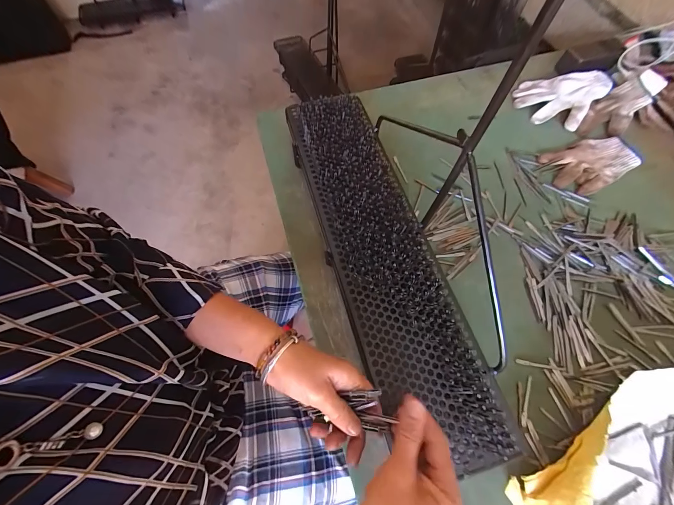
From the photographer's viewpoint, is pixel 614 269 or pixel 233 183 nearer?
pixel 614 269

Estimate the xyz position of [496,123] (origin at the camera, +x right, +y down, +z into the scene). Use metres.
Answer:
(0.360, -0.290, 0.640)

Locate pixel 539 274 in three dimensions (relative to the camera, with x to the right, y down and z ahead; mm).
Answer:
(337, 37, 473)

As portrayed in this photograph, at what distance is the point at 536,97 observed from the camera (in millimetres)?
633

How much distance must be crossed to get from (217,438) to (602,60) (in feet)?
3.474

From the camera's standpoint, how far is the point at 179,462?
0.250 m

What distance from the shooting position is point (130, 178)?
140.9 centimetres

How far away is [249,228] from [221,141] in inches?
23.23

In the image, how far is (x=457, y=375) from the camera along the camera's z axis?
0.342 m

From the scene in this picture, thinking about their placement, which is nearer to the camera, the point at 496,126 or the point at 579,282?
the point at 579,282

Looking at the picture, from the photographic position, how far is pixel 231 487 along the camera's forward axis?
365 mm

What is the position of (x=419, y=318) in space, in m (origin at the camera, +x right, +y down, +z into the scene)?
(0.106, 0.085, 0.367)

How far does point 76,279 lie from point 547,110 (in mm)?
830

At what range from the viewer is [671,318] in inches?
17.54

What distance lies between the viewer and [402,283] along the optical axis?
15.14 inches

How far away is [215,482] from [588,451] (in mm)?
424

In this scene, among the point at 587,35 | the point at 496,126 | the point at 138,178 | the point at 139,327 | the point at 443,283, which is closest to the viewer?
the point at 139,327

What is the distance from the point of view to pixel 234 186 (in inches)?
55.40

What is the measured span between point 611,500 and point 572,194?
1.552ft

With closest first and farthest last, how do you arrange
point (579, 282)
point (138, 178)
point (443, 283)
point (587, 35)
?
point (443, 283) → point (579, 282) → point (587, 35) → point (138, 178)

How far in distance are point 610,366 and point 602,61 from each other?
697 millimetres

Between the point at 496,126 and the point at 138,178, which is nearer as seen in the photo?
the point at 496,126

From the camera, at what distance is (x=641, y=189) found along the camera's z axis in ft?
1.962
